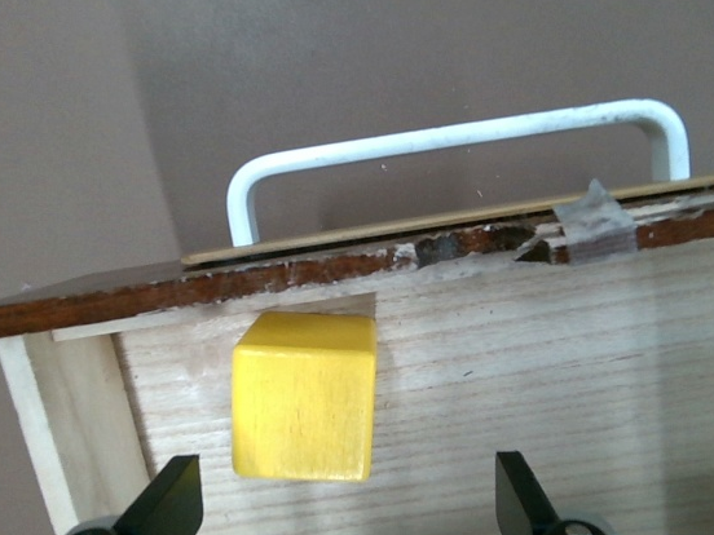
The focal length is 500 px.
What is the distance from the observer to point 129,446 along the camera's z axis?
21.0 cm

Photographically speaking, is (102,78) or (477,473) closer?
(477,473)

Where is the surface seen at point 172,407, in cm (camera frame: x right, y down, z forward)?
(-7.8, 6.0, 21.4)

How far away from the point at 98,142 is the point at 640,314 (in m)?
0.300

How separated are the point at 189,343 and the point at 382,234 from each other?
3.90 inches

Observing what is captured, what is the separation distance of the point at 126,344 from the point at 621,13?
0.302 metres

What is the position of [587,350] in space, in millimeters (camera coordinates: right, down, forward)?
(100, 36, 211)

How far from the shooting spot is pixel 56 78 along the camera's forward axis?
0.946 ft

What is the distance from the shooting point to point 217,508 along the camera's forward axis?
22.7 cm

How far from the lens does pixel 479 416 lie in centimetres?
21.8

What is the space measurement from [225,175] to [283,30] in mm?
87

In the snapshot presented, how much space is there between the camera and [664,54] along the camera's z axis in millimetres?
275

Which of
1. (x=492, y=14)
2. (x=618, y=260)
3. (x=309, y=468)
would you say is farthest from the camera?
(x=492, y=14)

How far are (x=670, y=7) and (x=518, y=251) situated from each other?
0.761ft

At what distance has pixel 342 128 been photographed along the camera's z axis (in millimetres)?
291

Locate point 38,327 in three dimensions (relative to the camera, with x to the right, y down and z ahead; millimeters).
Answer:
(-85, 16, 137)

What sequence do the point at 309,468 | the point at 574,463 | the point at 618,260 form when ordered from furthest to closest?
the point at 574,463 → the point at 618,260 → the point at 309,468

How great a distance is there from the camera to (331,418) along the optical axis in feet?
0.519

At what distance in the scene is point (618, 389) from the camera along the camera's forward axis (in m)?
0.216

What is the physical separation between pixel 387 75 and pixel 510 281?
14.6cm

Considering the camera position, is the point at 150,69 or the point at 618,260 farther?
the point at 150,69

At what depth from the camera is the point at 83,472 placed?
0.601 ft

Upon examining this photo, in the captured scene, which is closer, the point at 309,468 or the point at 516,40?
the point at 309,468
